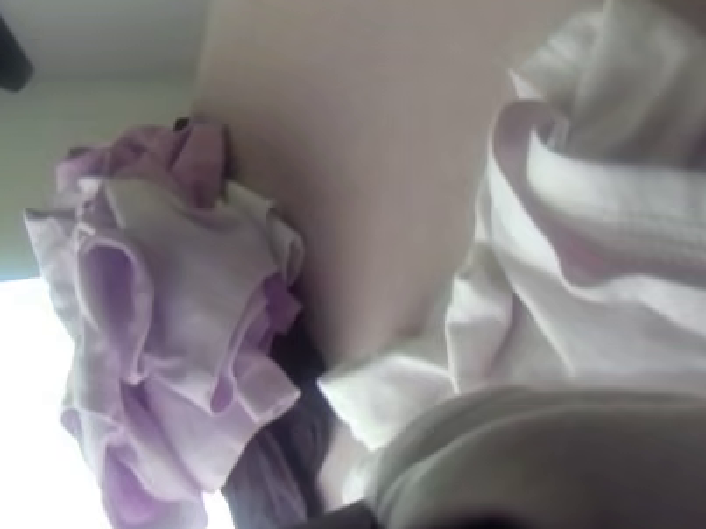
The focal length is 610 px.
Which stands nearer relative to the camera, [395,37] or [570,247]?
[570,247]

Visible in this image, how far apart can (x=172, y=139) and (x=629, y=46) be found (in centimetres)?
36.2

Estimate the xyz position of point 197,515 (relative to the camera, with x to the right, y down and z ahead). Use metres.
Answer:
(-0.102, 0.158, 0.354)

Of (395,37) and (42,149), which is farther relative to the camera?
(42,149)

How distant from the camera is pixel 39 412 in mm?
665

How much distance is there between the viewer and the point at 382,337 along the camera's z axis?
0.291m

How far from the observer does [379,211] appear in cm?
28.8

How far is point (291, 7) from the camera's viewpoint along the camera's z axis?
0.348m

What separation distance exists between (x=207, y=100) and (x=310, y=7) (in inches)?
6.60

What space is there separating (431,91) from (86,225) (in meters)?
0.242

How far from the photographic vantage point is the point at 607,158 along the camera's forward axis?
13.5cm

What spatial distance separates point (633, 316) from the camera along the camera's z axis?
0.137 metres

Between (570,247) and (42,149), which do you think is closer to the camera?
(570,247)

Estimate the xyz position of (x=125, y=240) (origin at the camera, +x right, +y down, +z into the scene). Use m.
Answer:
(-0.119, -0.015, 0.302)

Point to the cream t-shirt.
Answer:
(678, 479)

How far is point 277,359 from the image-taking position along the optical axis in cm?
34.2

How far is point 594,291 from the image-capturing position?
138 mm

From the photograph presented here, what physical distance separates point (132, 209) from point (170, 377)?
110 millimetres
